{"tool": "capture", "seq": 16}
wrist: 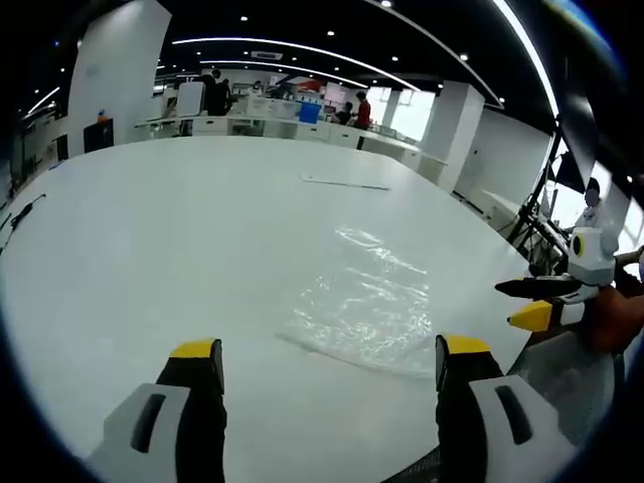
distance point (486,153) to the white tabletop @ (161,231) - 5.09 m.
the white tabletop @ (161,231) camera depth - 0.26 m.
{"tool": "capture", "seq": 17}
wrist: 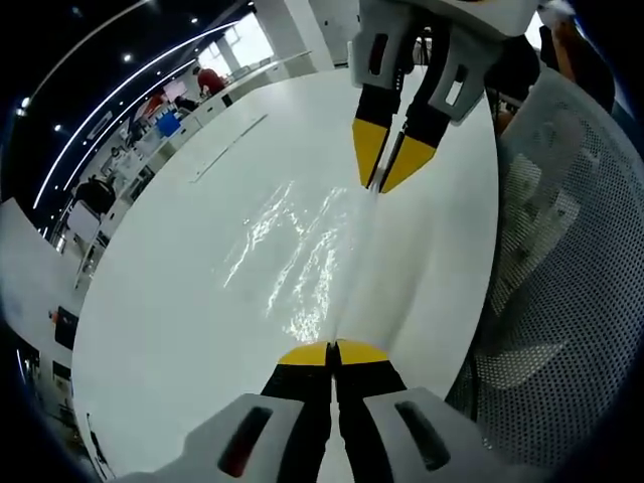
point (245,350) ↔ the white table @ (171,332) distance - 0.14 m.
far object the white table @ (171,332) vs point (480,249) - The white table @ (171,332).
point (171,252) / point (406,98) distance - 0.57 m.
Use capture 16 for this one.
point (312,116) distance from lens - 2.15 m.
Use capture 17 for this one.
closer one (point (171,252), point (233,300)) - Point (233,300).
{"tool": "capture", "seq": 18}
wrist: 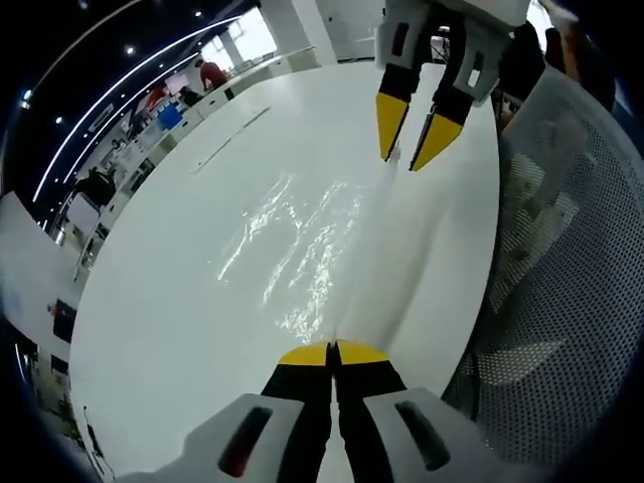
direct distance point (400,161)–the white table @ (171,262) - 0.38 m.
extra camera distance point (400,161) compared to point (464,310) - 0.11 m.
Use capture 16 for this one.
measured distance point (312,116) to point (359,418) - 2.58 m.
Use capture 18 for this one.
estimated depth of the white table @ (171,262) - 0.28 m.
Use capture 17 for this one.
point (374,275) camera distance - 0.19 m.
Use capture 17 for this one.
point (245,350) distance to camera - 0.18 m.
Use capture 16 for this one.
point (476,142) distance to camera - 3.45 m.
